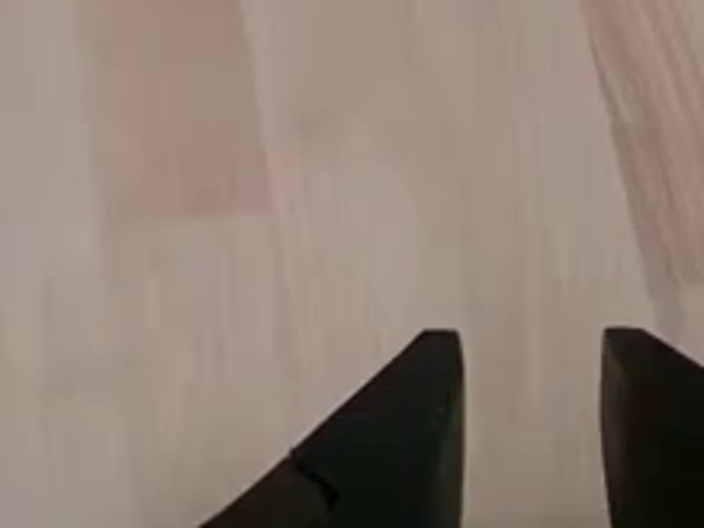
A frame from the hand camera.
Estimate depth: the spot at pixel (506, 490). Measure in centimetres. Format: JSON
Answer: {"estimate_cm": 26.7}
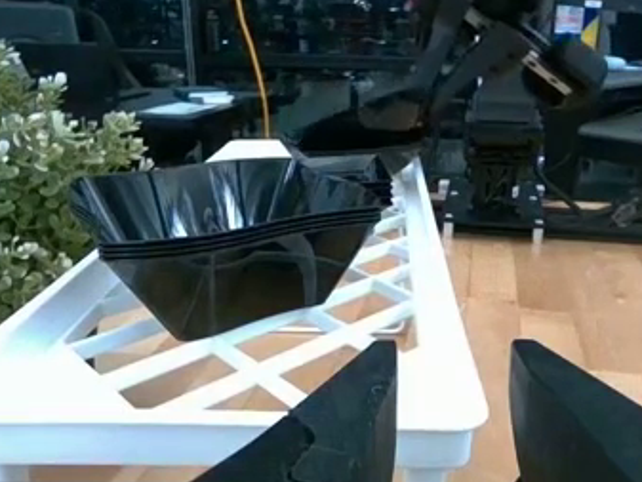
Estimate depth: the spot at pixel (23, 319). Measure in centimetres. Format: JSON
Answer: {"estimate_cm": 19.9}
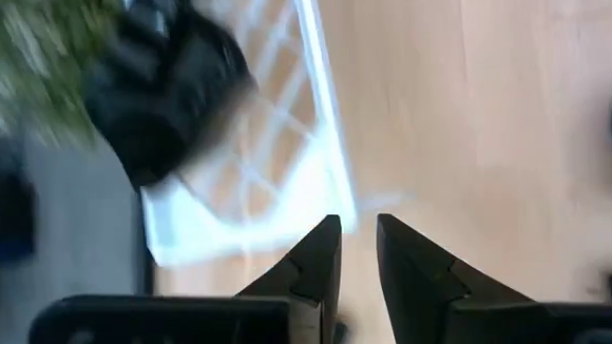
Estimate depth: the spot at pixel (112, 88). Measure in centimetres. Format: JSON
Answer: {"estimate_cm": 19.5}
